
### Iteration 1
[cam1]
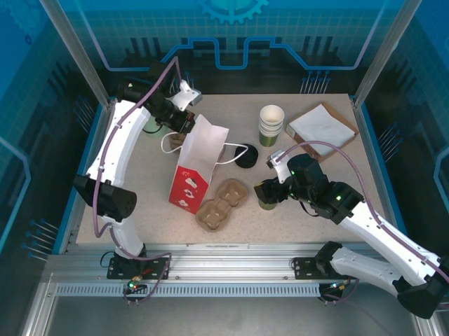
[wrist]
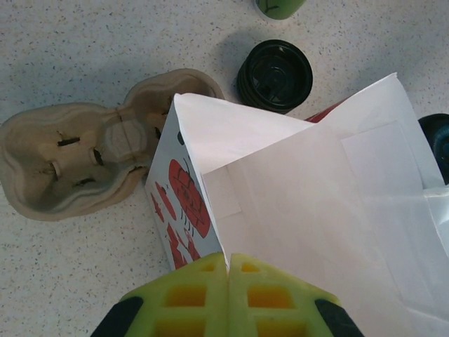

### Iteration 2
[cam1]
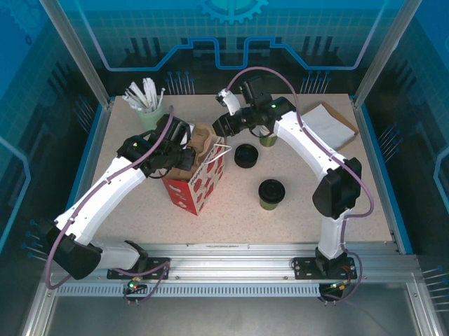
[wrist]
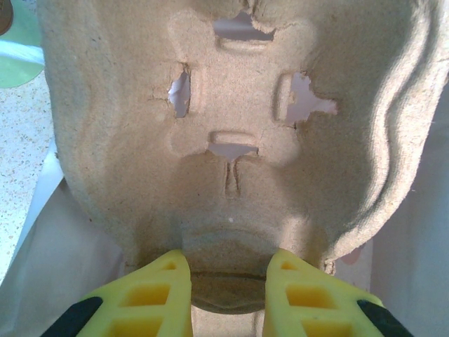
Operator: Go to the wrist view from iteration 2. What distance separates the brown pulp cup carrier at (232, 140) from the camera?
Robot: approx. 10.9cm
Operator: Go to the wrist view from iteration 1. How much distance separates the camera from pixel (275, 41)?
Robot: approx. 33.6cm
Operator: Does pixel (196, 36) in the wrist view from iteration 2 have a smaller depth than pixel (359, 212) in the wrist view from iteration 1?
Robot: yes
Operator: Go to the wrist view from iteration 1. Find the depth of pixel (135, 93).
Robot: approx. 27.8cm
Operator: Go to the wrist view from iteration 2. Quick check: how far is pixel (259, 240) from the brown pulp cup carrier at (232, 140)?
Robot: approx. 4.2cm
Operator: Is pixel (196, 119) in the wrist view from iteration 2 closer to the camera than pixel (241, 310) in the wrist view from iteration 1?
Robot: no
